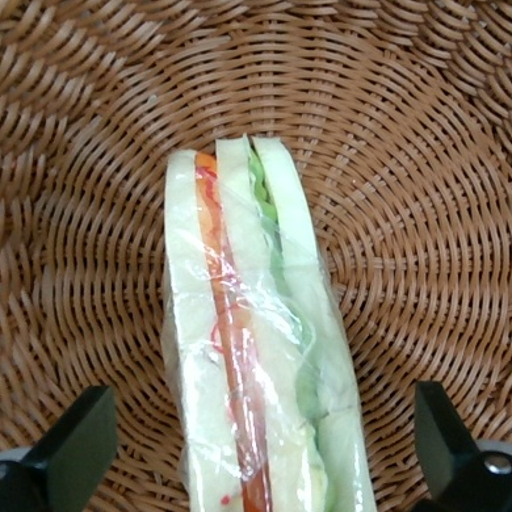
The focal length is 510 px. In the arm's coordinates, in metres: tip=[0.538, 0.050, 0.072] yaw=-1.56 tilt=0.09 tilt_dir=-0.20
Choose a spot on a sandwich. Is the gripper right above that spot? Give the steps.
Sandwich: pixel (256, 344)
Spot straight below the gripper: (261, 367)
Gap right in the image ≈ 0.000 m
Gap up in the image ≈ 0.012 m
Image right, in the arm's axes = (cos(yaw), sin(yaw)) = (cos(-1.56), sin(-1.56)) = (0.011, -1.000)
Image up, in the arm's axes = (-sin(yaw), cos(yaw)) = (1.000, 0.011)
Move = gap right × image right + gap up × image up = 0.000 × (0.011, -1.000) + 0.012 × (1.000, 0.011) = (0.012, 0.000) m
Target = tip + move = (0.538, 0.050) + (0.012, 0.000) = (0.550, 0.050) m
Distance to move = √(0.012² + 0.000²) = 0.012 m
Lined up (within 0.02 m)? 0.012 < 0.02, so yes
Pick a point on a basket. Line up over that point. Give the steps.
Basket: pixel (469, 128)
Spot straight below the gripper: (261, 367)
Gap right in the image ≈ 0.089 m
Gap up in the image ≈ 0.080 m
Image right, in the arm's axes = (cos(yaw), sin(yaw)) = (cos(-1.56), sin(-1.56)) = (0.011, -1.000)
Image up, in the arm's axes = (-sin(yaw), cos(yaw)) = (1.000, 0.011)
Move = gap right × image right + gap up × image up = 0.089 × (0.011, -1.000) + 0.080 × (1.000, 0.011) = (0.081, -0.088) m
Target = tip + move = (0.538, 0.050) + (0.081, -0.088) = (0.619, -0.038) m
Distance to move = √(0.081² + (-0.088)²) = 0.120 m
Lined up before moving (within 0.02 m)? 0.120 ≥ 0.02, so no
